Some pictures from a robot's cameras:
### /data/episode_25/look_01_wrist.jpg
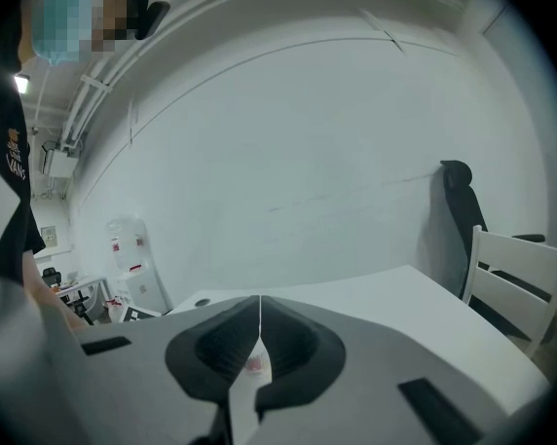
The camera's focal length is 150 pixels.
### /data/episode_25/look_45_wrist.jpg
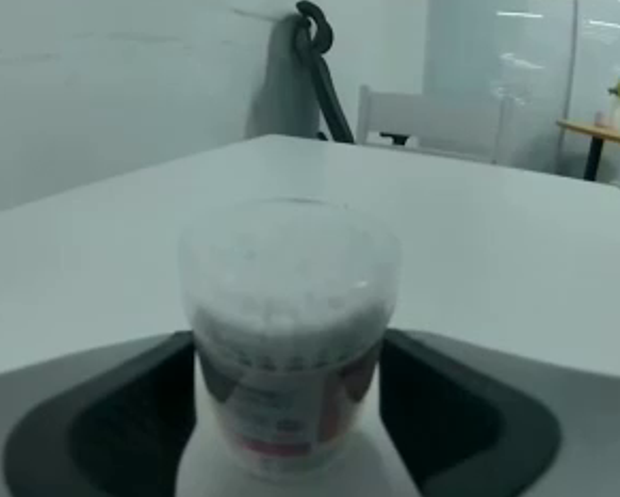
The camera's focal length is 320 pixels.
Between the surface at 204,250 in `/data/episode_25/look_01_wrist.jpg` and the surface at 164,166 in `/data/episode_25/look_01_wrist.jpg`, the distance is 715 millimetres.
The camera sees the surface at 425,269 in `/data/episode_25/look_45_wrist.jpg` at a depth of 219 millimetres.
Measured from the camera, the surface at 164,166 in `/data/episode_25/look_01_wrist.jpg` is 875 millimetres away.
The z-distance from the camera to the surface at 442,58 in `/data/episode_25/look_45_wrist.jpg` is 2024 millimetres.
